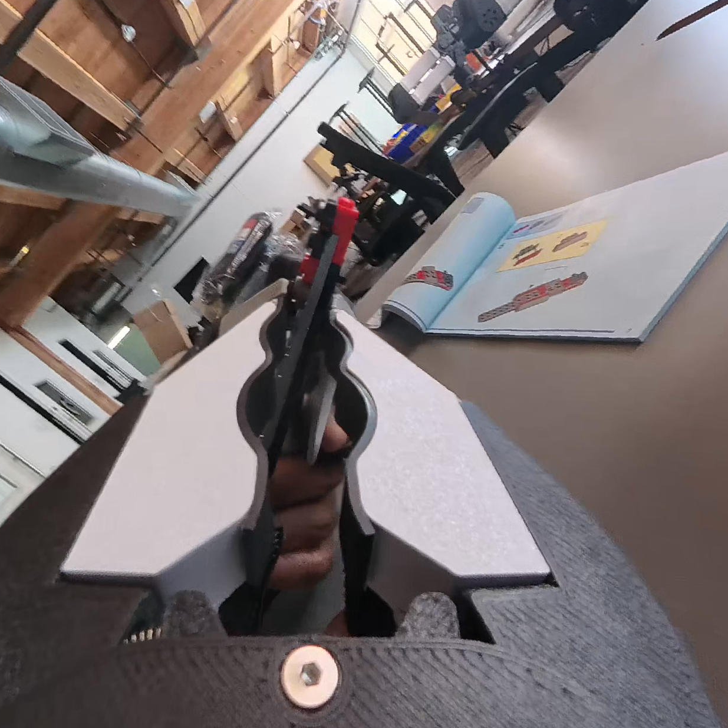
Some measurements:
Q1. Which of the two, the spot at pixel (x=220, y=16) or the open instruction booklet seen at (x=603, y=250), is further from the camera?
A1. The spot at pixel (x=220, y=16).

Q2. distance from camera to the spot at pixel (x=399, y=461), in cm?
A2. 8.4cm.

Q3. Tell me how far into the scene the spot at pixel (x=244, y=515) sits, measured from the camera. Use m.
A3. 0.070m.

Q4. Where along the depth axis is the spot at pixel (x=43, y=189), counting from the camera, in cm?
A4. 317.8cm.

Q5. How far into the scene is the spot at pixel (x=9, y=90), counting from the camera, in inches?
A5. 97.4in.

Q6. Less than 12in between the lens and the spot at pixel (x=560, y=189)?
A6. No.

